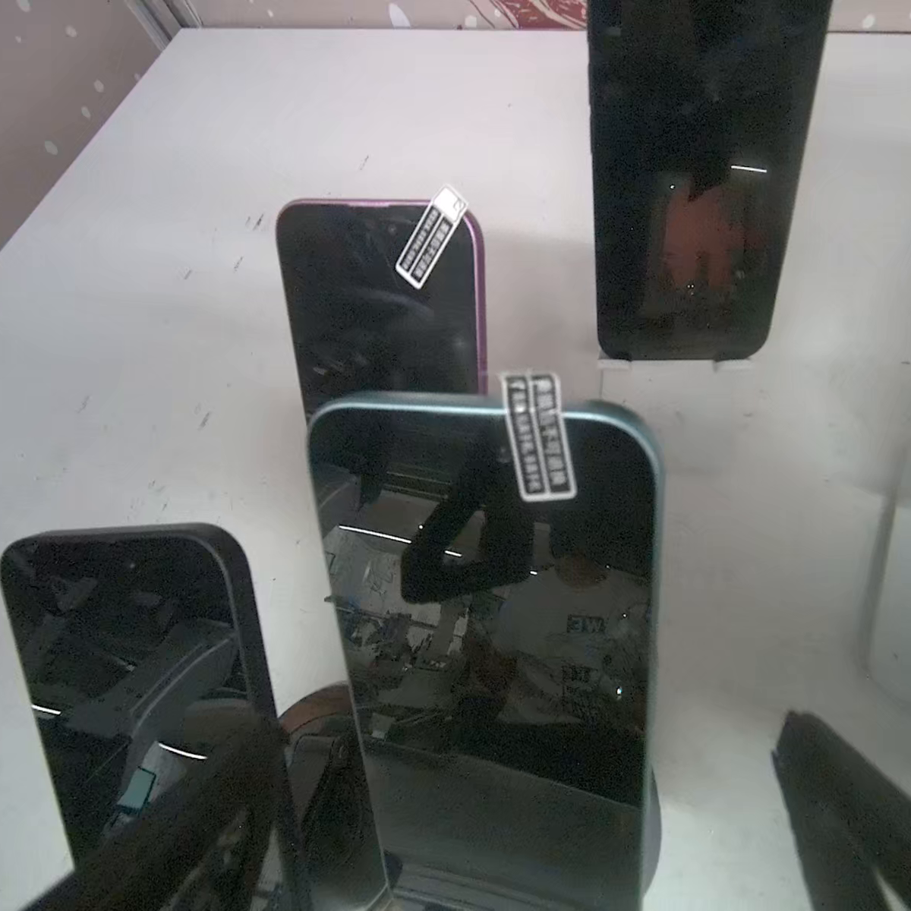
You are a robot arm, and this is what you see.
To grab the purple-edged phone @ (384, 299), do I steer left or right? left
What is the two-direction offset between the gripper axis and the teal-edged phone @ (487, 599) in mm? Write numbers in words. ten millimetres left / fourteen millimetres up
How deep is the purple-edged phone @ (384, 299) relative to the fingertips, in the gripper's pointing direction in mm? Write numbers in words. one hundred nine millimetres
how far is the purple-edged phone @ (384, 299) off the gripper line vertically in the hand cam
(in mm) Write numbers in words. fifty-four millimetres up
